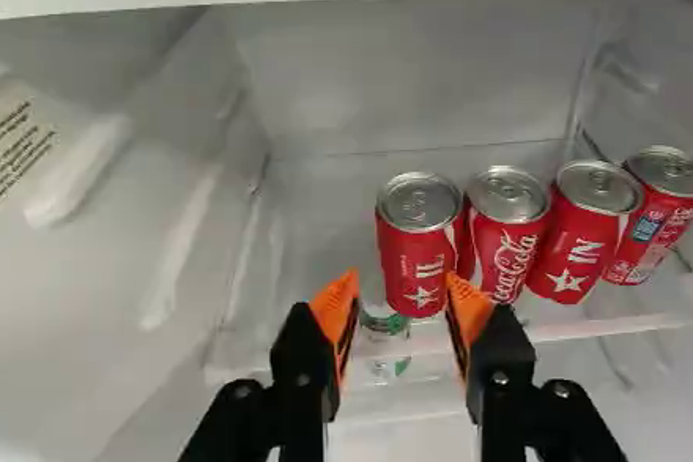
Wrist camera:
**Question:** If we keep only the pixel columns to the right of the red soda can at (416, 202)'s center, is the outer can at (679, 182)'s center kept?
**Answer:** yes

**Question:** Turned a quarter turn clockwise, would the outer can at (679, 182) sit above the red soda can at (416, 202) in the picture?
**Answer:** no

